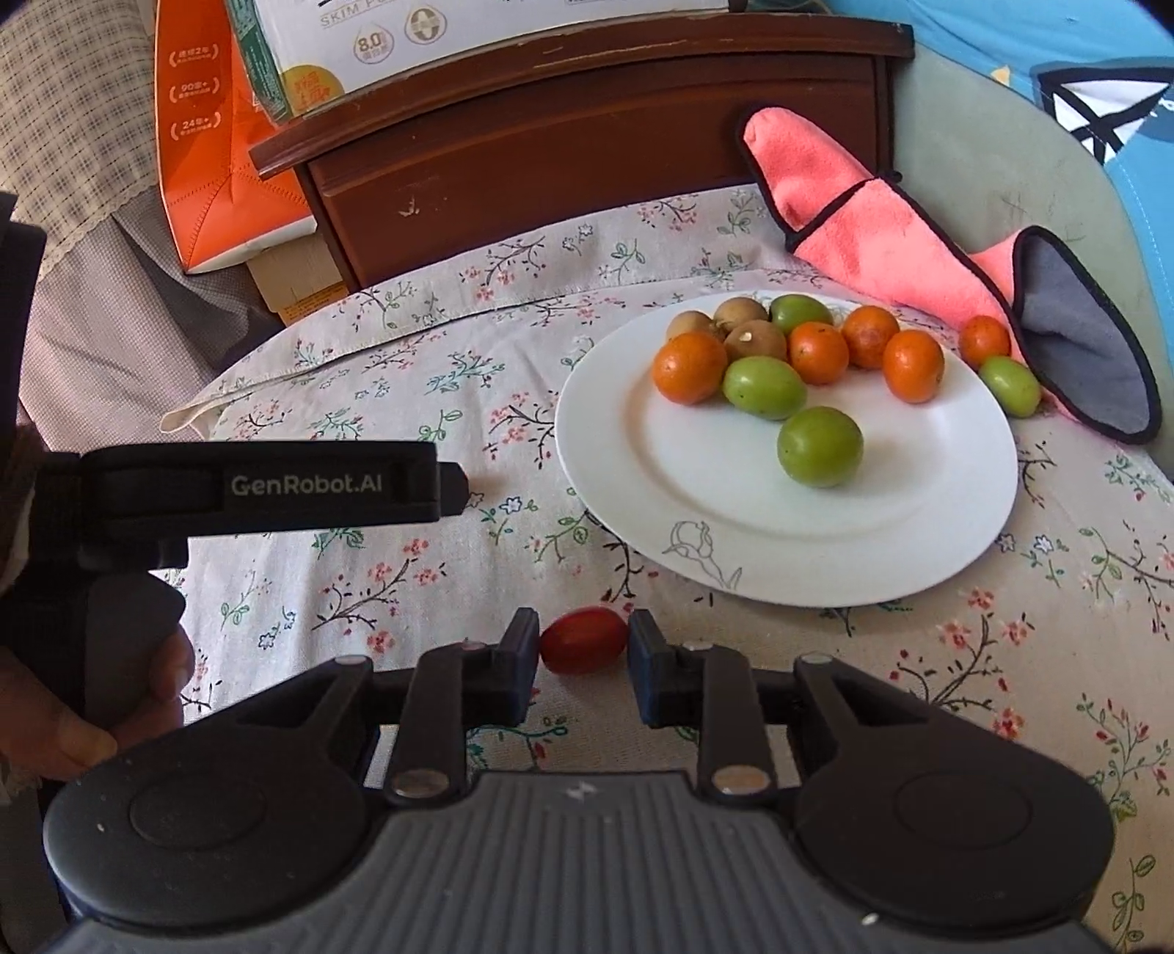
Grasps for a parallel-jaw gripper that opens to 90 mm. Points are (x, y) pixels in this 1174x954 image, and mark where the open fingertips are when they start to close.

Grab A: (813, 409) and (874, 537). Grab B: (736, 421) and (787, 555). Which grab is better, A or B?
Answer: A

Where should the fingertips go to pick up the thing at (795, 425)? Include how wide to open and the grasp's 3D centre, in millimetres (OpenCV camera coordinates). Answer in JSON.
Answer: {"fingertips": [[770, 429], [867, 515]], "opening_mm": 57, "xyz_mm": [91, -10, 196]}

